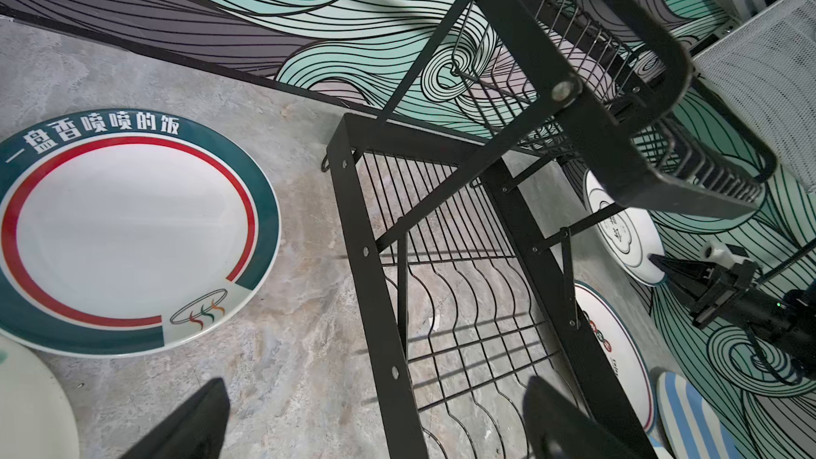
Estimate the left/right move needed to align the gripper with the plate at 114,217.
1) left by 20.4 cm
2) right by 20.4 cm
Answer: 1
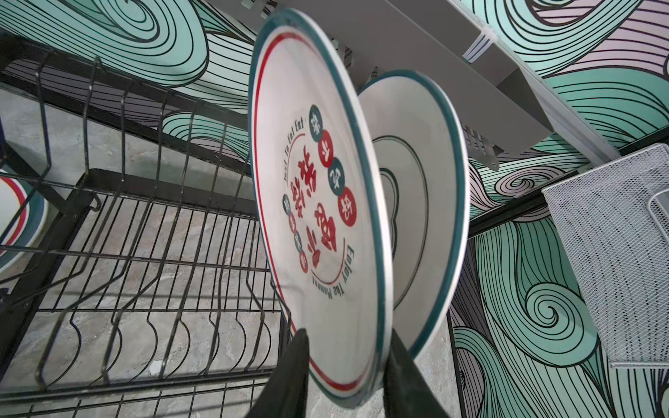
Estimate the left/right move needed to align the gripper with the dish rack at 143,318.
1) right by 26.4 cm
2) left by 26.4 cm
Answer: 2
